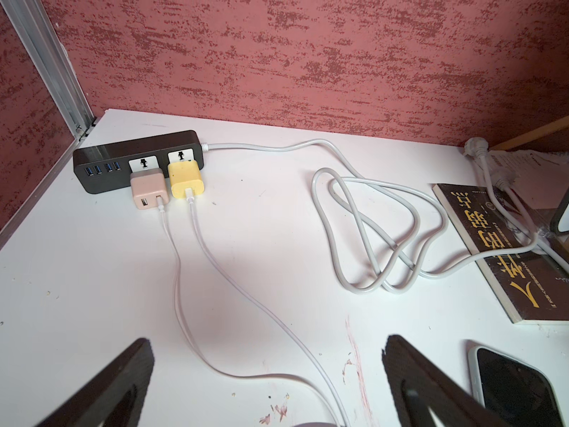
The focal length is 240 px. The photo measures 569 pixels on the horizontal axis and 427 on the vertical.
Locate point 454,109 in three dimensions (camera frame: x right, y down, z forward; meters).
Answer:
(0.317, -0.182, 0.471)

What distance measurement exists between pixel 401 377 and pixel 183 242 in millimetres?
262

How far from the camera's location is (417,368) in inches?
3.10

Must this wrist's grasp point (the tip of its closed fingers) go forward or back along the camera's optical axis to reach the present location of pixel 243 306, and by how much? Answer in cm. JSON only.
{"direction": "forward", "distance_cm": 16.0}

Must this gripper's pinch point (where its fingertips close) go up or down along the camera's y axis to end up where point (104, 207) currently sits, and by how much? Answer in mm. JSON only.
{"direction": "up", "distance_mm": 57}

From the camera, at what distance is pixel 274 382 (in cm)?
22.1

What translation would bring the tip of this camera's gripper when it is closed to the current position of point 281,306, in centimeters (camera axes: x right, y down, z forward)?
(0.3, 4.6, 16.8)

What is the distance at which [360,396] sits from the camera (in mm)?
228

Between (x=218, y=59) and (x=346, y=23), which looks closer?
(x=346, y=23)

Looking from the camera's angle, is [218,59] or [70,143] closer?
[218,59]

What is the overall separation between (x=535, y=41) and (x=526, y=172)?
212 mm

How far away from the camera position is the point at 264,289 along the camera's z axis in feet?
0.890

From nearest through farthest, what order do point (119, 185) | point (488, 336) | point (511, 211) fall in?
point (488, 336) → point (119, 185) → point (511, 211)

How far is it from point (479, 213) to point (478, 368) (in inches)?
8.87

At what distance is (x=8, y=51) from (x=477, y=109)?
29.66 inches

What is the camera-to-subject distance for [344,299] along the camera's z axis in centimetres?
28.2

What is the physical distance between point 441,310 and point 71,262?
425 millimetres

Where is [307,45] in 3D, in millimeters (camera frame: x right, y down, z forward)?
(33, -245, 374)

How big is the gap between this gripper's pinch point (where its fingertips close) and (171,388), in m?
0.170

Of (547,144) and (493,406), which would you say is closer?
(493,406)

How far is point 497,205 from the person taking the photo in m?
0.401

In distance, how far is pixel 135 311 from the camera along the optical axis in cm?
23.3

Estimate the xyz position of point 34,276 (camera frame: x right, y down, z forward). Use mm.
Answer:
(-264, 62, 234)

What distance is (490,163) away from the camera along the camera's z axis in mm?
488

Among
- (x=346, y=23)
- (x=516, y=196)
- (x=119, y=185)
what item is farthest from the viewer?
(x=516, y=196)

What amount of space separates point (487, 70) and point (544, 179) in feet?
0.755

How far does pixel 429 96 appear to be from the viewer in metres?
0.447
